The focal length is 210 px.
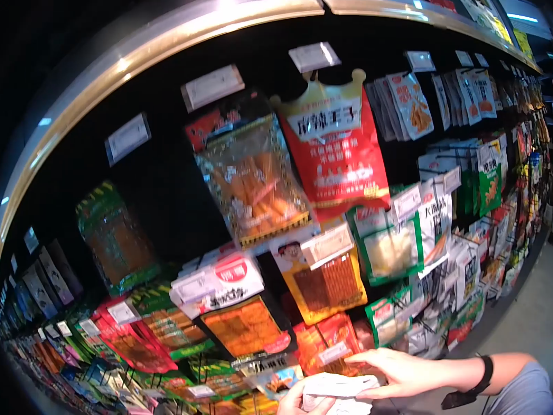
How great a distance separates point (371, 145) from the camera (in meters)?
0.307

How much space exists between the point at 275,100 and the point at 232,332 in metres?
0.476

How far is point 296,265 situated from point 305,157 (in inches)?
9.14

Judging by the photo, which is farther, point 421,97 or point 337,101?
point 421,97

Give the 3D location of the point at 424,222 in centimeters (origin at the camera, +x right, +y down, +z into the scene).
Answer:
(35.0, 3.4, 41.7)

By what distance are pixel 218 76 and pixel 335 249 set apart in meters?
0.304

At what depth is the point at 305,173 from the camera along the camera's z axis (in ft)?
1.224

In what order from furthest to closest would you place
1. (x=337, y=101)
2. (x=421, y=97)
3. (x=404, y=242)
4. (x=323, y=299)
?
(x=323, y=299) → (x=404, y=242) → (x=421, y=97) → (x=337, y=101)

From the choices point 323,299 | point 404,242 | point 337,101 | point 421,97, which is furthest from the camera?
point 323,299

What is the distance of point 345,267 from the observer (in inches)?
17.92

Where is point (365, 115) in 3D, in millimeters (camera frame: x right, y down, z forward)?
(137, -146, 292)

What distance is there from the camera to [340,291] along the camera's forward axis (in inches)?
18.78

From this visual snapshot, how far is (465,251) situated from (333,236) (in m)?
0.581

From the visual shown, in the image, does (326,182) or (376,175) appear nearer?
(376,175)

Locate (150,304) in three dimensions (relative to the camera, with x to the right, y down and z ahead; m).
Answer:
(-0.305, 0.223, 0.402)

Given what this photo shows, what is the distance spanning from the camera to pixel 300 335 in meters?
0.532

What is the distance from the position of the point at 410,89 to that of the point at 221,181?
1.403ft

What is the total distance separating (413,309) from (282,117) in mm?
538

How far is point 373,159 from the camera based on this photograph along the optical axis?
1.032 ft

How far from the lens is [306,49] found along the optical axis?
0.778 ft

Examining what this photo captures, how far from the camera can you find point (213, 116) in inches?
11.90

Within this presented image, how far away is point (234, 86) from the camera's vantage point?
0.239 m

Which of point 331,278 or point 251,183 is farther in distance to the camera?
point 331,278
